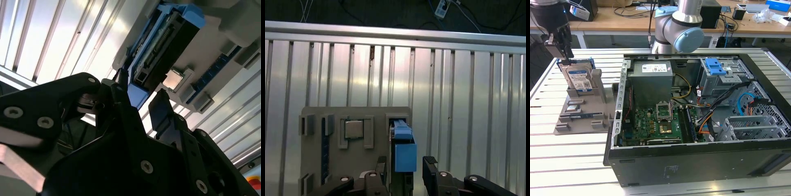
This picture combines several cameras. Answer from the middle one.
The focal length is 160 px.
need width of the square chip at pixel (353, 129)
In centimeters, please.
The width of the square chip at pixel (353, 129) is 3.2 cm.

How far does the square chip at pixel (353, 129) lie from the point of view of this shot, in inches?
From the viewpoint of this photo, the square chip at pixel (353, 129) is 11.6 in away.

